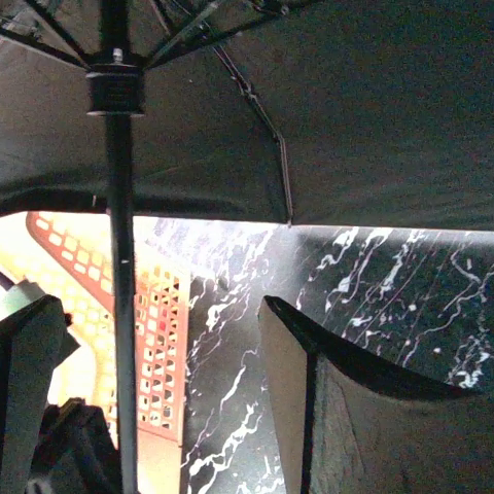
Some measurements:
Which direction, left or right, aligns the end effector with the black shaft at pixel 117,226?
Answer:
left
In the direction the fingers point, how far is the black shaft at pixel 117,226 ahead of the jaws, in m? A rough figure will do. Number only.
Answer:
0.04
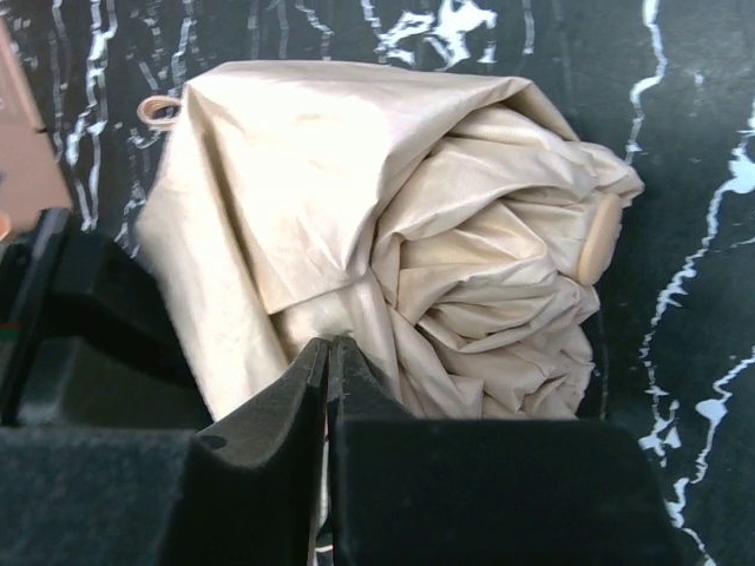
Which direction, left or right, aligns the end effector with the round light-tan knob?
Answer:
right
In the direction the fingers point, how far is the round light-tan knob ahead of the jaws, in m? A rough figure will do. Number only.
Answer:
0.01
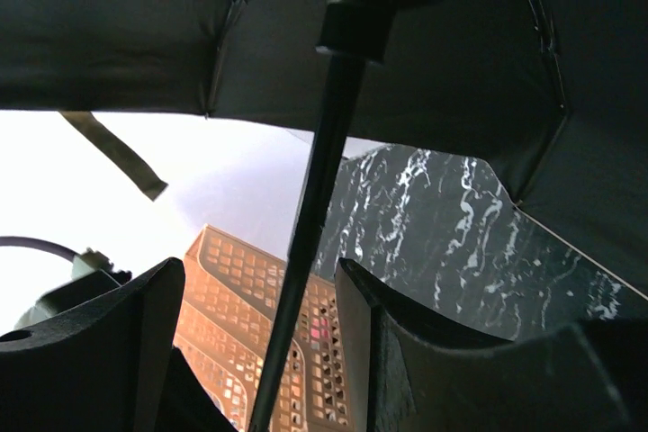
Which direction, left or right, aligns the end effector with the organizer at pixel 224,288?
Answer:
left
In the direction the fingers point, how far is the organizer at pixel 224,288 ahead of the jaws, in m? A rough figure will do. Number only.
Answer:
0.20
